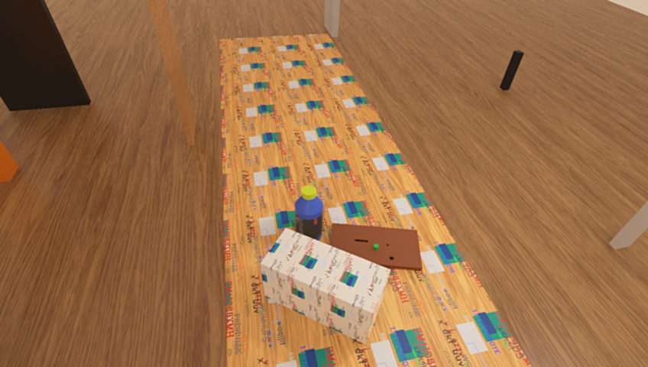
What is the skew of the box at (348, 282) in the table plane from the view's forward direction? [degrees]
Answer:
66
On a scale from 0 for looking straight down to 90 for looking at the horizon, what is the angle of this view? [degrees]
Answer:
47
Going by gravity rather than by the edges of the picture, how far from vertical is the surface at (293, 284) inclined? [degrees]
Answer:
0
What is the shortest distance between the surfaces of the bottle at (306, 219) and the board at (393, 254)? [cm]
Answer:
2
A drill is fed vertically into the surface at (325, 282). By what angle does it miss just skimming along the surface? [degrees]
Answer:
90
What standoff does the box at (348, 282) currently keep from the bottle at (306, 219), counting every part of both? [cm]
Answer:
6
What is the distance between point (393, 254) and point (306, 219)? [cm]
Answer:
21
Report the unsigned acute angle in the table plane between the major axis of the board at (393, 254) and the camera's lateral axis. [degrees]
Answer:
5
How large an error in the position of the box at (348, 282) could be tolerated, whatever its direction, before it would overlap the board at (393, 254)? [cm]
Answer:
4
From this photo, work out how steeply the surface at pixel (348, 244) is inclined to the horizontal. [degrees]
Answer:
0
